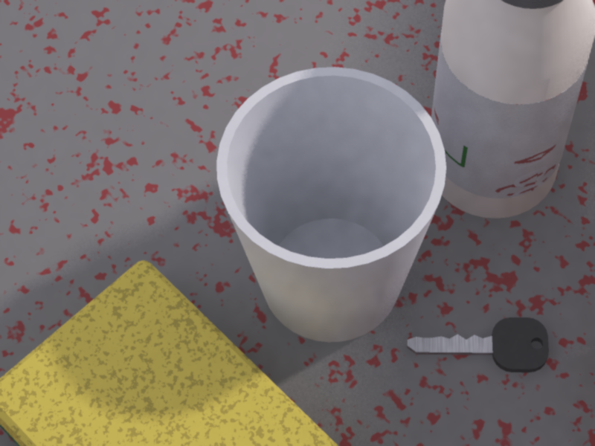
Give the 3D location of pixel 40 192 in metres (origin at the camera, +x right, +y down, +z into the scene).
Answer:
(-0.090, -0.011, 0.541)

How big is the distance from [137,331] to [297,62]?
0.13 metres

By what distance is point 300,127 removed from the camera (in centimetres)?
48.5

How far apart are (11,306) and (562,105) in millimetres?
194

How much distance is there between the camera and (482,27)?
447 millimetres

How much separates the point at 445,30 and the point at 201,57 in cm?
12.9

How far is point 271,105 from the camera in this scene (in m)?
0.47

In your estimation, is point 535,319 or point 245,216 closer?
point 245,216

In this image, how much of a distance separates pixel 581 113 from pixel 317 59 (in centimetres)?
9.7

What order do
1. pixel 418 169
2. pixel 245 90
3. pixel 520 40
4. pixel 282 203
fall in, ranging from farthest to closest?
pixel 245 90 > pixel 282 203 > pixel 418 169 > pixel 520 40

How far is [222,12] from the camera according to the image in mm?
573

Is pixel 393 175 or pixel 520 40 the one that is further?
pixel 393 175

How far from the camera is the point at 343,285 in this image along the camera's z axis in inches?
17.85

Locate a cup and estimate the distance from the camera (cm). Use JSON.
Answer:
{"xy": [331, 195], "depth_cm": 51.8}

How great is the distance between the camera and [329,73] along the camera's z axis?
46.6 centimetres

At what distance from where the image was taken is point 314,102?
18.75 inches

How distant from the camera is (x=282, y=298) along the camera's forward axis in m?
0.48

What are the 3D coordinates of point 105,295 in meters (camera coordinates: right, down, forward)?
(-0.061, 0.023, 0.494)
